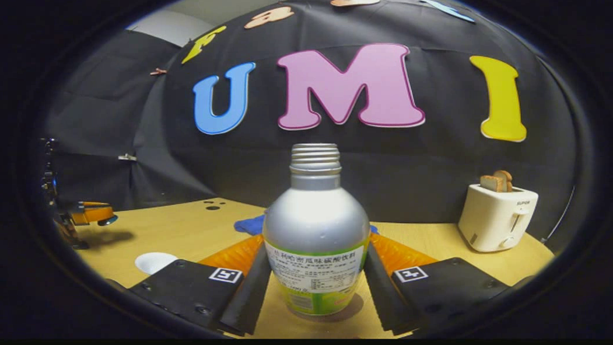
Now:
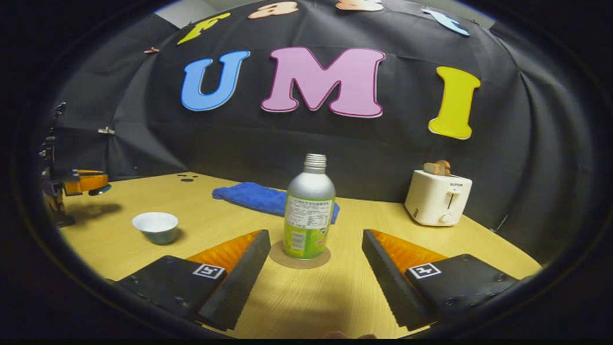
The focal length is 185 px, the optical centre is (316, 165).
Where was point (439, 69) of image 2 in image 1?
[473, 59]
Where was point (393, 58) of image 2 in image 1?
[418, 51]
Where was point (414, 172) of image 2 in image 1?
[470, 188]
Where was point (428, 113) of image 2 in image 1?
[477, 114]
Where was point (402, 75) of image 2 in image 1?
[435, 70]
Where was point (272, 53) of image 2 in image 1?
[279, 61]
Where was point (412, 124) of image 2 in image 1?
[462, 129]
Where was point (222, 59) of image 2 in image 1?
[228, 74]
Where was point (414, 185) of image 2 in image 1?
[470, 205]
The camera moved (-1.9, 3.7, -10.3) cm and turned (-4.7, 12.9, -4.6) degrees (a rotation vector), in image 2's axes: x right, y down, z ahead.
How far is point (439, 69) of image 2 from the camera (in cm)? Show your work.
Same point in image 1: (473, 59)
Lens distortion: too large to triangulate
Depth by eye ≈ 42.3 cm
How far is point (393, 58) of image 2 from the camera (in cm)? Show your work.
Same point in image 1: (418, 51)
Lens distortion: too large to triangulate
Depth by eye ≈ 45.3 cm
